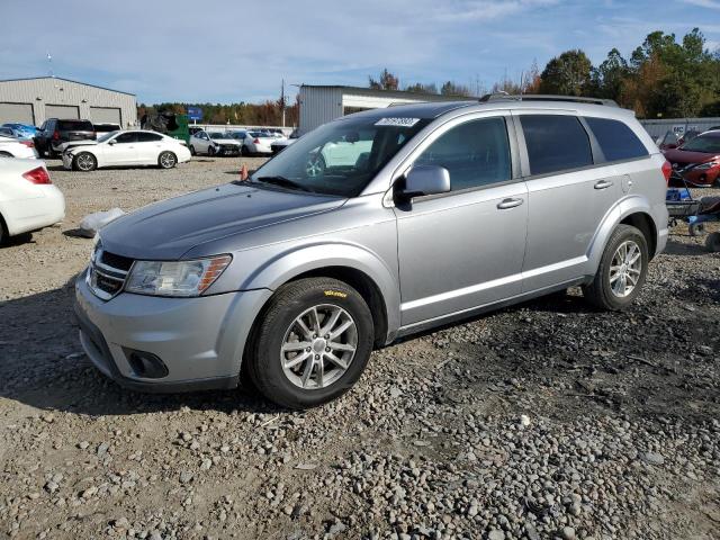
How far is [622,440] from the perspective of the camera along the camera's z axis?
10.2ft

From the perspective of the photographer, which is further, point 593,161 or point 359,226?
point 593,161

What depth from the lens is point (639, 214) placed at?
16.9 ft

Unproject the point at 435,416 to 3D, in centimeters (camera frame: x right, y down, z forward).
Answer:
(44, 86, 337)

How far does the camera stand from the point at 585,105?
5.04 m

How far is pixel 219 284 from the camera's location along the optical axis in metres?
3.03

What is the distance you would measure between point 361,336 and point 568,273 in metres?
2.07

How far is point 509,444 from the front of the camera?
121 inches

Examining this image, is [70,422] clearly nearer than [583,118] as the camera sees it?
Yes

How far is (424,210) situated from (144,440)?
84.1 inches

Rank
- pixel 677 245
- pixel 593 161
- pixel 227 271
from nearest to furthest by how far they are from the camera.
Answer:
pixel 227 271, pixel 593 161, pixel 677 245

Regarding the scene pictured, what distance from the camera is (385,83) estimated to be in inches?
3120

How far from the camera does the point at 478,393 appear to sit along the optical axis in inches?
144

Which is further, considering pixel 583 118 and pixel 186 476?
pixel 583 118

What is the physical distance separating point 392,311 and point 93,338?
1.76m

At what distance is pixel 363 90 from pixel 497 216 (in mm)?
36381

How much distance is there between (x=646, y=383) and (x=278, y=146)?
28.9 meters

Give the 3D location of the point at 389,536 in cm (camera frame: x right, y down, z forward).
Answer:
(12, 111, 241)

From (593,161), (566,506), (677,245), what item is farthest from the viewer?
(677,245)

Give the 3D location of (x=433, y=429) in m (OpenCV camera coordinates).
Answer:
(0.41, 0.89, 3.23)

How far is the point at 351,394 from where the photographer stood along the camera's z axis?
144 inches

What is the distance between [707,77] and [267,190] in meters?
63.0

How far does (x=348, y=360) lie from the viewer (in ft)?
11.4
